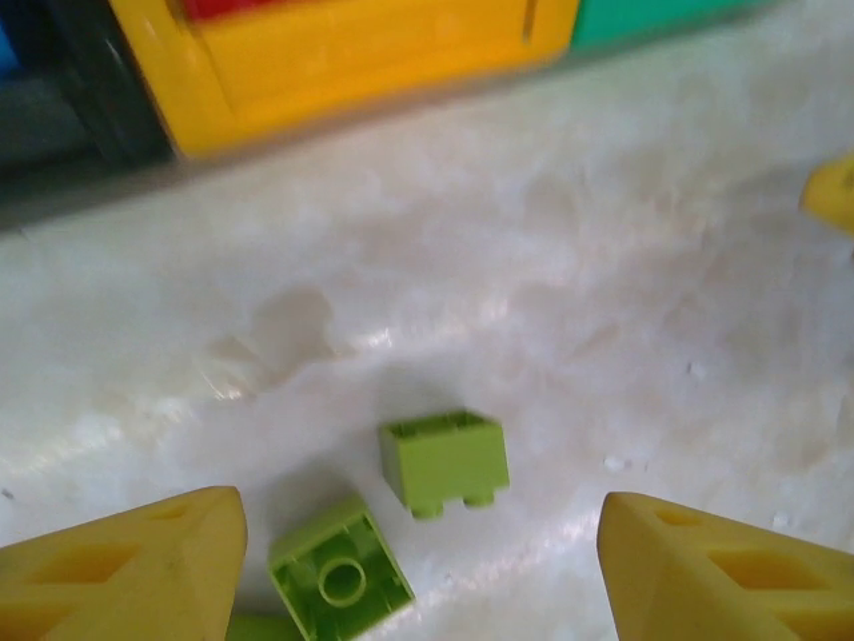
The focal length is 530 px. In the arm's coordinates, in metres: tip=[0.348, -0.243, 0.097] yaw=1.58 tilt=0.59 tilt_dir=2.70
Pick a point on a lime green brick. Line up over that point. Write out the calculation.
Lime green brick: at (446, 457)
Going straight down, the gripper lands at: (352, 446)
Error right in the image ≈ 0.021 m
Error up in the image ≈ 0.001 m
Image right, in the arm's axes = (cos(yaw), sin(yaw)) = (cos(1.58), sin(1.58)) = (-0.009, 1.000)
Image up, in the arm's axes = (-sin(yaw), cos(yaw)) = (-1.000, -0.009)
Move = error right × image right + error up × image up = 0.021 × (-0.009, 1.000) + 0.001 × (-1.000, -0.009) = (-0.001, 0.021) m
Target = tip + move = (0.348, -0.243) + (-0.001, 0.021) = (0.347, -0.222) m
Length of the move = √((-0.001)² + 0.021²) = 0.021 m
Lined up already (within 0.02 m)? 0.021 ≥ 0.02, so no
